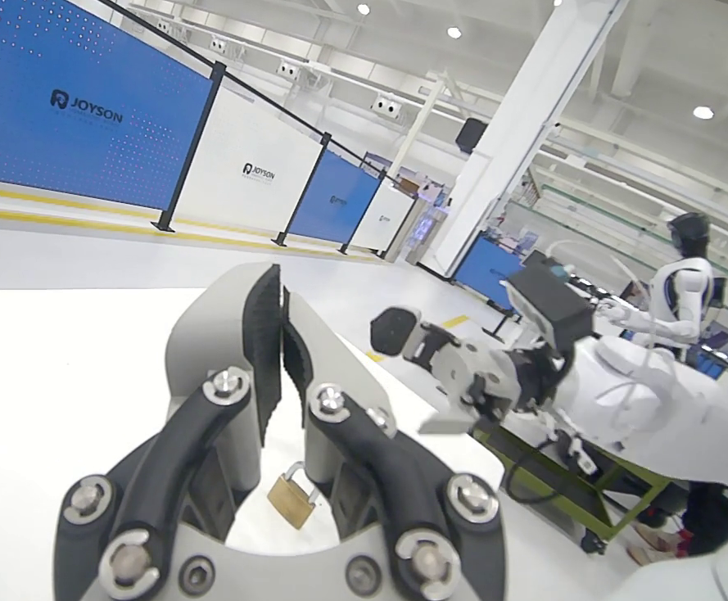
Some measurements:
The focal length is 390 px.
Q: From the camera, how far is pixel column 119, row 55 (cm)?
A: 181.6 centimeters.
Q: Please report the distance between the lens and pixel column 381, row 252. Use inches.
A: 225.5 inches, roughly.
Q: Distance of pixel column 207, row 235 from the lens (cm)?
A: Depth: 291.2 centimeters.
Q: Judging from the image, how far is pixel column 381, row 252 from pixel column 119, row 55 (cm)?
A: It's about 423.3 centimeters.
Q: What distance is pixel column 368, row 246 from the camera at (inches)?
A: Roughly 213.5 inches.
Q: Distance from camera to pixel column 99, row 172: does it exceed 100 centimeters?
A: Yes.
